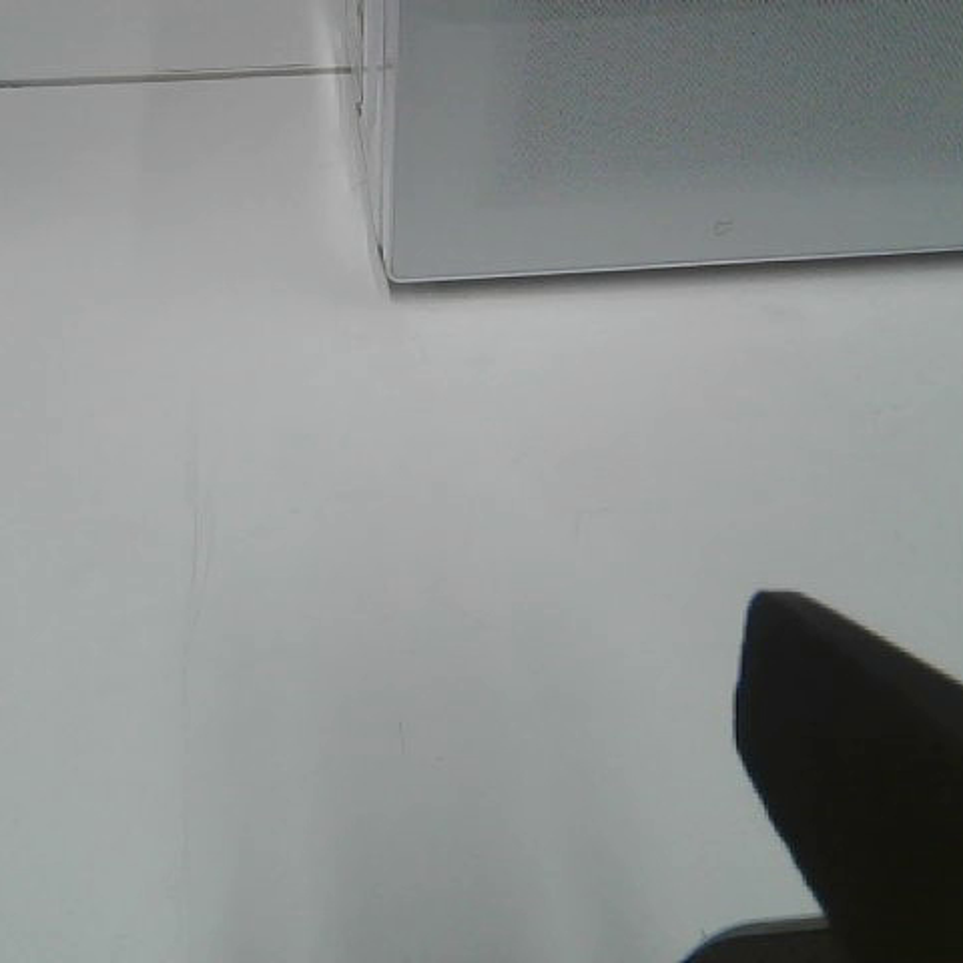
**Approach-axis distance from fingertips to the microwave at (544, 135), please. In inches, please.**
15

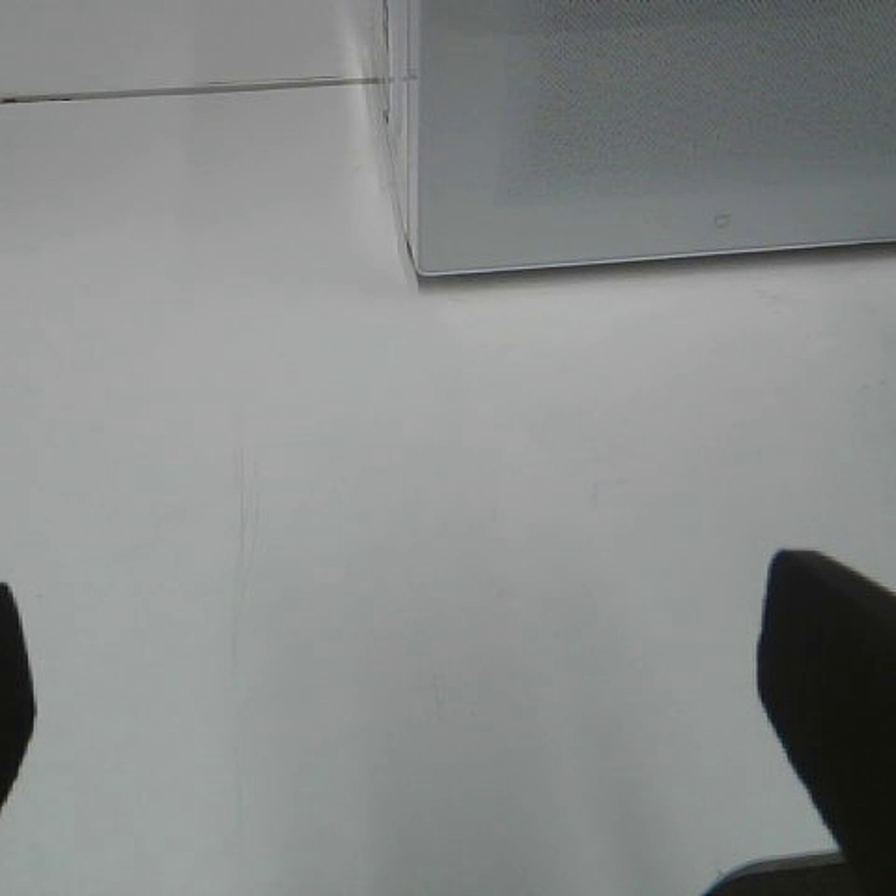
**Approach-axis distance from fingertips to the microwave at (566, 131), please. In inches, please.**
15

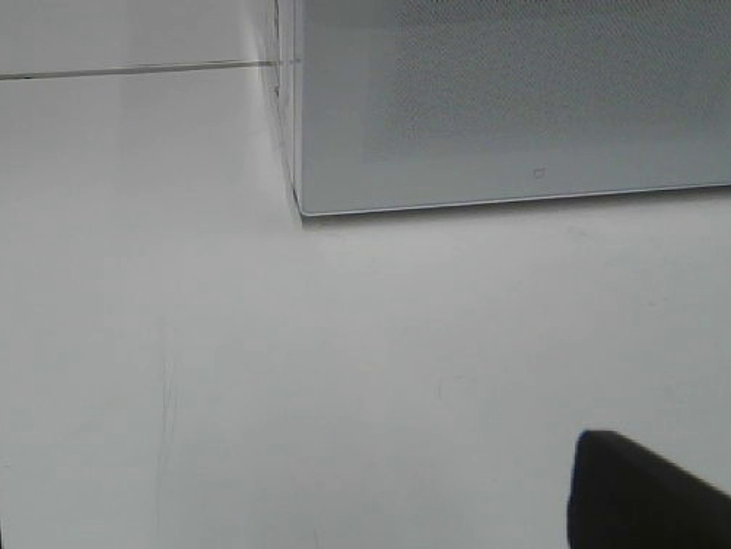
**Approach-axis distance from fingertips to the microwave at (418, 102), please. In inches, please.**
15

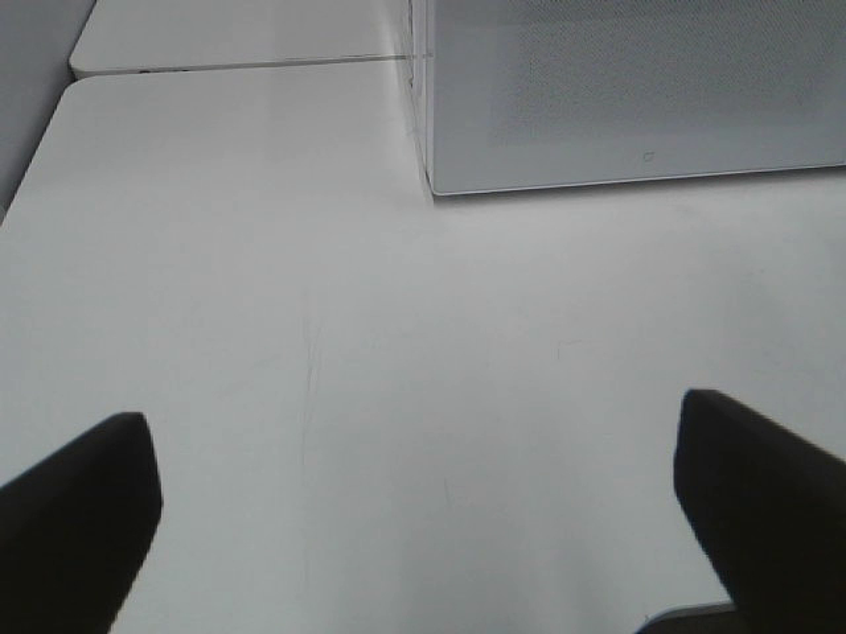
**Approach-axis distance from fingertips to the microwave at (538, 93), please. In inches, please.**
15

